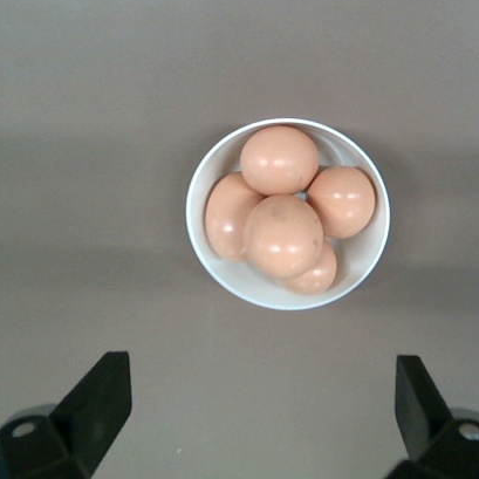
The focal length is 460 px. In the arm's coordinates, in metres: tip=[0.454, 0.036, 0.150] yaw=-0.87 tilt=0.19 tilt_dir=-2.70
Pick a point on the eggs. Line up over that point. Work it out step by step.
Eggs: at (282, 235)
Where the gripper would land: (281, 273)
Gap right in the image ≈ 0.000 m
Gap up in the image ≈ 0.021 m
Image right, in the arm's axes = (cos(yaw), sin(yaw)) = (cos(-0.87), sin(-0.87)) = (0.645, -0.764)
Image up, in the arm's axes = (-sin(yaw), cos(yaw)) = (0.764, 0.645)
Move = gap right × image right + gap up × image up = 0.000 × (0.645, -0.764) + 0.021 × (0.764, 0.645) = (0.016, 0.014) m
New position = tip + move = (0.454, 0.036) + (0.016, 0.014) = (0.470, 0.050) m
Length of the move = √(0.016² + 0.014²) = 0.021 m
Lined up already (within 0.02 m)? 0.021 ≥ 0.02, so no
